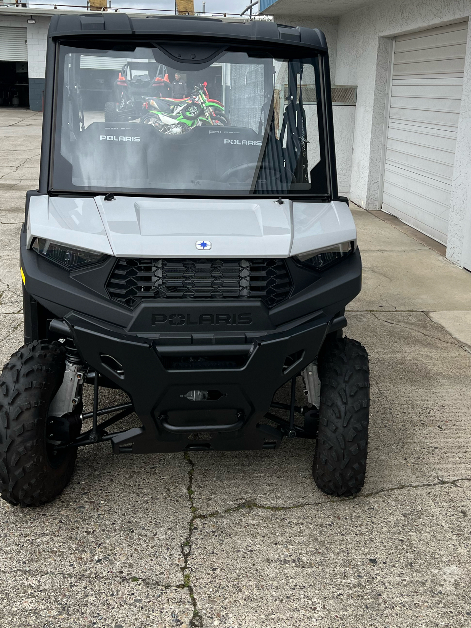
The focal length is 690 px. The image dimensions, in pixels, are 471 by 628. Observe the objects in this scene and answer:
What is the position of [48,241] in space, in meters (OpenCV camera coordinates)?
(-0.79, -0.31, 2.88)

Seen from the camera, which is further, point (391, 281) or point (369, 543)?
point (391, 281)

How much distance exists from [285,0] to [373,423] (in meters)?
8.40

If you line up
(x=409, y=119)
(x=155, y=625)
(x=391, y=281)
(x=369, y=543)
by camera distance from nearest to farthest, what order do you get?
(x=155, y=625), (x=369, y=543), (x=391, y=281), (x=409, y=119)

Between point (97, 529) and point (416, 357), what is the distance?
2.85 metres

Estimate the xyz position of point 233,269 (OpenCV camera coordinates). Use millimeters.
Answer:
(-9, -189, 2835)

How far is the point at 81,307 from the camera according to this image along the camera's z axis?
2783 millimetres

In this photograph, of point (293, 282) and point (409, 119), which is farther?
point (409, 119)

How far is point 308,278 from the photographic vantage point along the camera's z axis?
9.78ft

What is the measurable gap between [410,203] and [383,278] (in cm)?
305

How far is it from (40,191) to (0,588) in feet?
5.38

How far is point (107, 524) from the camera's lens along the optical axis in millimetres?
3109

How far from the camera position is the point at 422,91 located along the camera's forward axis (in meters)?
9.03

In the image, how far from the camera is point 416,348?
5269 mm

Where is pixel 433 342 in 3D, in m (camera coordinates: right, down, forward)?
(1.53, 0.22, 5.38)

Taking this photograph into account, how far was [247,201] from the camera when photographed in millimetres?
3126

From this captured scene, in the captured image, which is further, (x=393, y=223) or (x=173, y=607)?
(x=393, y=223)

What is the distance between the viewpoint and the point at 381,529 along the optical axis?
10.4 ft

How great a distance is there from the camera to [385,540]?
3091 millimetres

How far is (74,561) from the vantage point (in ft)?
9.42

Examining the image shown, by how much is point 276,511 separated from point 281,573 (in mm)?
411

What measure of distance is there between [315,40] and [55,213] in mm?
1496

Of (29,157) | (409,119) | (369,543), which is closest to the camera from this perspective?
(369,543)
